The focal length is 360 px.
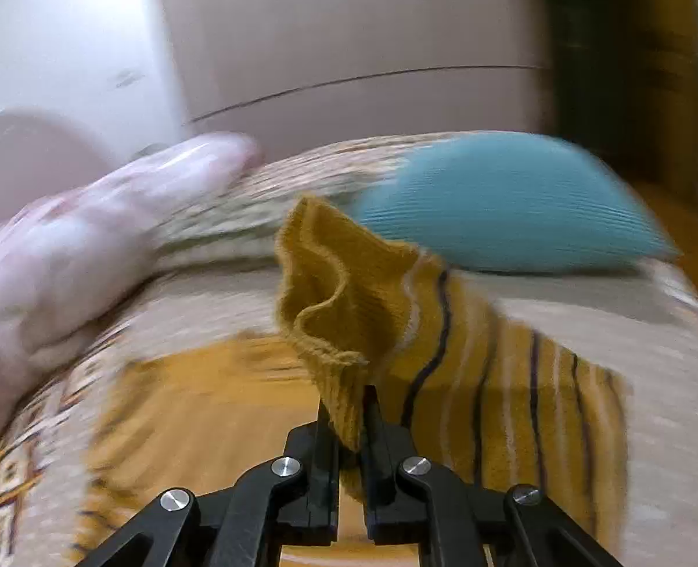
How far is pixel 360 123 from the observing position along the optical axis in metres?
1.931

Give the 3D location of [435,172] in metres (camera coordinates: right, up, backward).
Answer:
(0.111, 0.144, -0.435)

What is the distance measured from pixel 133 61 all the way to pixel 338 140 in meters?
1.389

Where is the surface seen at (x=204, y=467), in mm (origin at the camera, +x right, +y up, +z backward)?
(-131, -165, -272)

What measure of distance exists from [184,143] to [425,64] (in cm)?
133.5

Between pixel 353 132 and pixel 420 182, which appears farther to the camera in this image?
pixel 353 132

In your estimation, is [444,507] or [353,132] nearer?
[444,507]

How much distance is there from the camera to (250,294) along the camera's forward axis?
537mm

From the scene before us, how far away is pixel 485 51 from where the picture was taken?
152.6cm

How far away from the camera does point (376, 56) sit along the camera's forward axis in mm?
1671

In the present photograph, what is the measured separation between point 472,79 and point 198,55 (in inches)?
64.81

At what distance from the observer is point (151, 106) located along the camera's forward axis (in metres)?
1.745

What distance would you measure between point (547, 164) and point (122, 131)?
6.536 feet

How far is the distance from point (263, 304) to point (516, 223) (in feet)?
1.175

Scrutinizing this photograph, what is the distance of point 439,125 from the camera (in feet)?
6.071

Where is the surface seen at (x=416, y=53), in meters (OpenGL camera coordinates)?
(0.363, 1.246, -1.615)

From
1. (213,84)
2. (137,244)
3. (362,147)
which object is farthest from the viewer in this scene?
(213,84)

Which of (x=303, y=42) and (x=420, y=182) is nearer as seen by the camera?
(x=420, y=182)

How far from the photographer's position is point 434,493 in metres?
0.066

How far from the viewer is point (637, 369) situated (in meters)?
0.266

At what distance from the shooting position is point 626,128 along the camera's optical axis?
6.828 feet

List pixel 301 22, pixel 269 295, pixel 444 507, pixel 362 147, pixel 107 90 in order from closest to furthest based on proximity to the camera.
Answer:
pixel 444 507
pixel 269 295
pixel 362 147
pixel 107 90
pixel 301 22

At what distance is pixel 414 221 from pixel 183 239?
0.400 m
